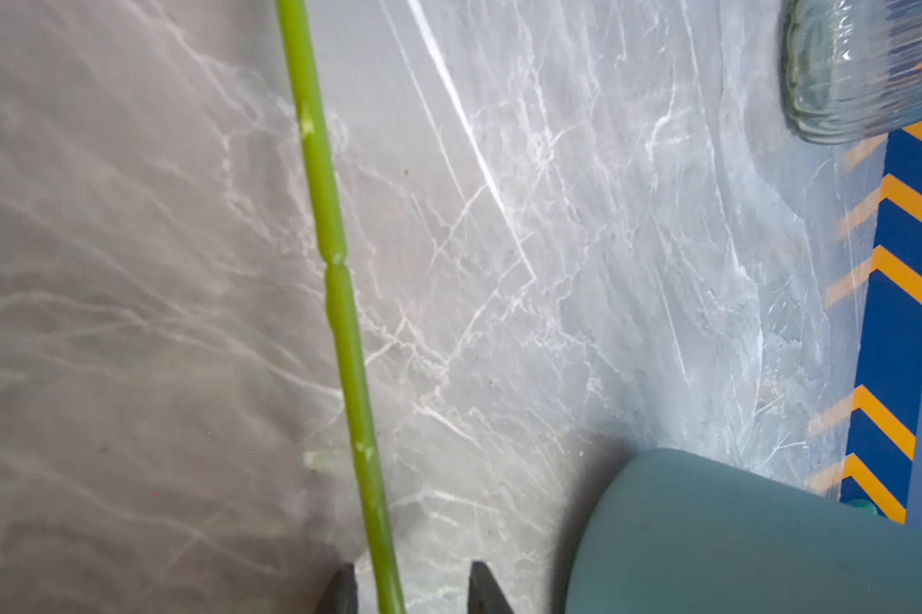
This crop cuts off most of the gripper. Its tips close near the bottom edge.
Input: Find the offset of the smooth green stem at [380, 540] from the fingertip point, expressed in the gripper frame. Round it. Spell it out.
Output: one centimetre to the left, one centimetre up, one centimetre forward
